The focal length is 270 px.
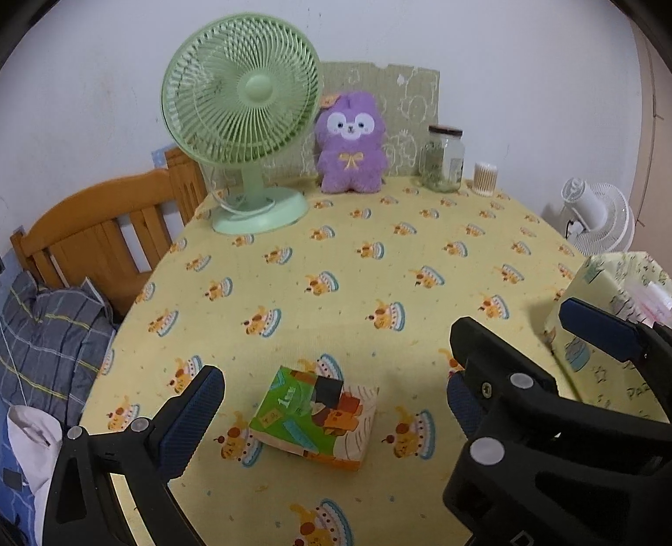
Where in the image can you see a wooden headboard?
(104, 231)

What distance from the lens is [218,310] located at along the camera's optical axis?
0.26m

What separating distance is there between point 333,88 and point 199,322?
0.52m

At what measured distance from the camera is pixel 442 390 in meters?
0.18

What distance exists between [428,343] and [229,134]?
0.30m

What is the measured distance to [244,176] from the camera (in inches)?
15.74

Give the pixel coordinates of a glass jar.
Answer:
(443,161)

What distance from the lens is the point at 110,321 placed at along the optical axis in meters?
0.59

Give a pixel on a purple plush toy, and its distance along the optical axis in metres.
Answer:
(351, 143), 0.461 metres

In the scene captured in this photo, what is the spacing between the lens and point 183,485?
11.6 cm

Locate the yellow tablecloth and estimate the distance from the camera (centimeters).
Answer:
[375, 257], 32.5 centimeters

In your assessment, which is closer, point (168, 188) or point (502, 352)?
point (502, 352)

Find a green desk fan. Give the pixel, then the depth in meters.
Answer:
(242,104), 0.249 meters

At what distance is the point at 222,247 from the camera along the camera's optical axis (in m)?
0.36

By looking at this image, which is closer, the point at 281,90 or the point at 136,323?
the point at 136,323

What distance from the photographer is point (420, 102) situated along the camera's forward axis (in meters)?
0.50

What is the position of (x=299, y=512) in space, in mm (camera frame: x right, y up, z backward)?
(-21, -140, -111)

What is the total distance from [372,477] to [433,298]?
18.1 cm

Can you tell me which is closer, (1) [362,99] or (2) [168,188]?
(1) [362,99]

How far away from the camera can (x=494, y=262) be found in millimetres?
308

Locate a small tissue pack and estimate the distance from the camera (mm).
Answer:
[318,414], 145 mm

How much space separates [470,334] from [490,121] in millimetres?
694

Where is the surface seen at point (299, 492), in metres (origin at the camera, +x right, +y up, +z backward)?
(-0.022, -0.132, -0.122)
